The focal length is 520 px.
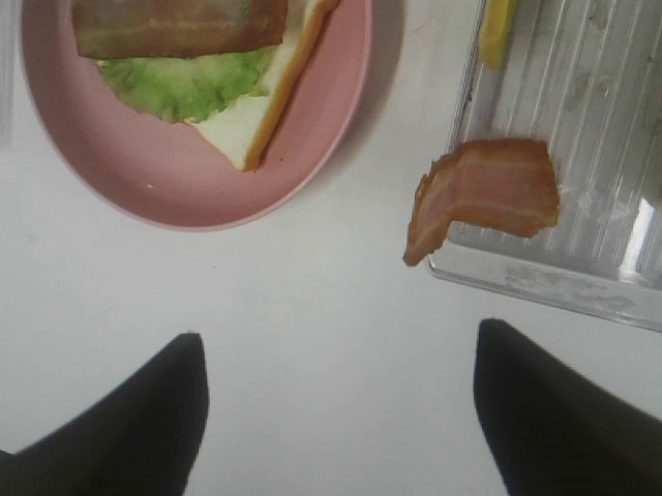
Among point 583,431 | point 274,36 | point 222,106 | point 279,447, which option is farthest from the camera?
point 279,447

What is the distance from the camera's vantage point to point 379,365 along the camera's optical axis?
30.9cm

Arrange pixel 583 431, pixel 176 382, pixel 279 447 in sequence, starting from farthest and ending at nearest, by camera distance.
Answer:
pixel 279 447 → pixel 176 382 → pixel 583 431

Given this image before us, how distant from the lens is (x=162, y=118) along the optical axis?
0.944ft

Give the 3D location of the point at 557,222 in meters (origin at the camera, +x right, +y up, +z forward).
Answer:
(0.115, 0.003, 0.266)

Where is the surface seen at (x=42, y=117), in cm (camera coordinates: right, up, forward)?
(-16.7, 6.5, 30.3)

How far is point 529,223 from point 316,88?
0.442ft

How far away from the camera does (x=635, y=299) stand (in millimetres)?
269

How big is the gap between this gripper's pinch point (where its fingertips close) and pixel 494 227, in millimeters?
181

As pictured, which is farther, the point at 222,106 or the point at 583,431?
the point at 222,106

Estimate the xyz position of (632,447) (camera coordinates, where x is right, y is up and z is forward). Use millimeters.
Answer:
(40, -29, 69)

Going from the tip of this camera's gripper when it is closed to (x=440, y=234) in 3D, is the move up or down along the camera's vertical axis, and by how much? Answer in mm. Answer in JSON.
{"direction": "up", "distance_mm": 29}

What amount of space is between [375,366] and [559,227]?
0.425 feet

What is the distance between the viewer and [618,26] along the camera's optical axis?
0.25m

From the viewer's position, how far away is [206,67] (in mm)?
278

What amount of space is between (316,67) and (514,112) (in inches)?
4.25

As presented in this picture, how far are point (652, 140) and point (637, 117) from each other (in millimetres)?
13

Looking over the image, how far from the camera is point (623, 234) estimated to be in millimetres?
265

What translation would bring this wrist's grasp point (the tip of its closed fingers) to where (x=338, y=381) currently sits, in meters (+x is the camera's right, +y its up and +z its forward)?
(0.005, -0.062, 0.197)

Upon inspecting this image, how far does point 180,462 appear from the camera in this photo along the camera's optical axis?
102 millimetres

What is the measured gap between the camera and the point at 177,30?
276 millimetres

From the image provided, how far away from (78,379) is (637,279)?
0.36 meters

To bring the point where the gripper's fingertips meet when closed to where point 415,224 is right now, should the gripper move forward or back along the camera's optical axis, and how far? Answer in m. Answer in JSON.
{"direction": "forward", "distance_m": 0.081}

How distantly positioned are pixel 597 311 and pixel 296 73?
20.3cm

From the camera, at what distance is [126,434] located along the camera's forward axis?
0.08 m

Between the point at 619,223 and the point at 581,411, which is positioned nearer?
the point at 581,411

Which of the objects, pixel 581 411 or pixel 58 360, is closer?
pixel 581 411
